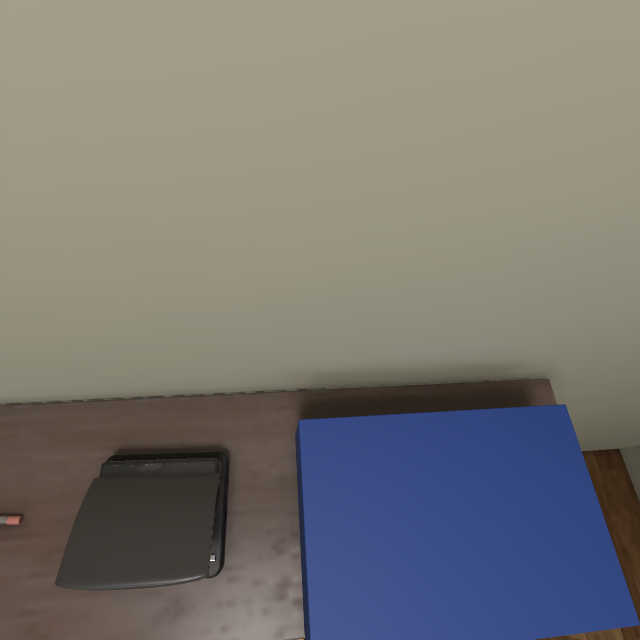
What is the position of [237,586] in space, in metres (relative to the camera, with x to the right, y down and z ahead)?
(-0.074, 0.238, 0.349)

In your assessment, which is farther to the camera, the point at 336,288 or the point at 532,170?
the point at 336,288

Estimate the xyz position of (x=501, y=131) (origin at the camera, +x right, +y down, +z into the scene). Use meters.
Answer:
(0.065, -0.067, 0.140)

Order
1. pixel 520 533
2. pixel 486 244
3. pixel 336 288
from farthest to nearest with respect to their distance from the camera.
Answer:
pixel 520 533
pixel 336 288
pixel 486 244

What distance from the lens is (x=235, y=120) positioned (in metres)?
0.128

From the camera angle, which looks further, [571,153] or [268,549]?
[268,549]

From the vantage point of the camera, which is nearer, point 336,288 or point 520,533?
point 336,288

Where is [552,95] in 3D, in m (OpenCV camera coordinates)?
(0.076, -0.074, 0.128)

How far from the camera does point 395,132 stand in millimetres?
137

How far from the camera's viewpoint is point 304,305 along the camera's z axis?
25.2 centimetres

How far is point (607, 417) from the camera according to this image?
83.4cm

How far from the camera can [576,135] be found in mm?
144

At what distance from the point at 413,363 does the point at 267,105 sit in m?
0.301

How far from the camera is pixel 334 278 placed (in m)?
0.224

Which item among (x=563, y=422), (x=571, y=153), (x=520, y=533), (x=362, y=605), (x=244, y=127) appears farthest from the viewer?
(x=563, y=422)

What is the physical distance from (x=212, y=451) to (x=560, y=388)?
1.518 feet

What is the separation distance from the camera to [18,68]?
4.26 inches

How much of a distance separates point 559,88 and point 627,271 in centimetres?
16.9

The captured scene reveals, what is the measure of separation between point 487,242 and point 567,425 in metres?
0.248

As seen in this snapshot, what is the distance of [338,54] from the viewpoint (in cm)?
11.1

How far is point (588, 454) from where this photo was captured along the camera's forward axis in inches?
70.31

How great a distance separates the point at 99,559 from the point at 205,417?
0.147 meters

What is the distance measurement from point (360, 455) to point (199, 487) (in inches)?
5.54
